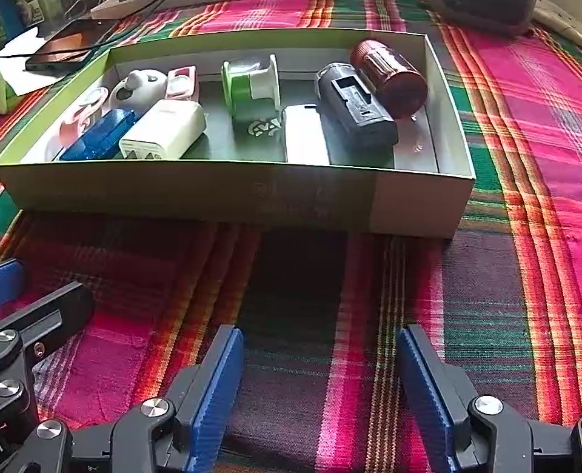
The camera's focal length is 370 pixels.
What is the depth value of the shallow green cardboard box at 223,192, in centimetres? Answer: Roughly 14.8 cm.
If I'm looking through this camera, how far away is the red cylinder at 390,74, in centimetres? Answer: Roughly 18.3 cm.
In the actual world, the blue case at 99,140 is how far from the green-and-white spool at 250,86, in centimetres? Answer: Roughly 9.4 cm.
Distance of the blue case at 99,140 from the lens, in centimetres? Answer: Roughly 19.2 cm.
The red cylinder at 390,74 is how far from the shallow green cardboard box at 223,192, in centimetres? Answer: Roughly 11.2 cm.
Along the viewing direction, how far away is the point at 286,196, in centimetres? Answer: Roughly 14.5 cm.
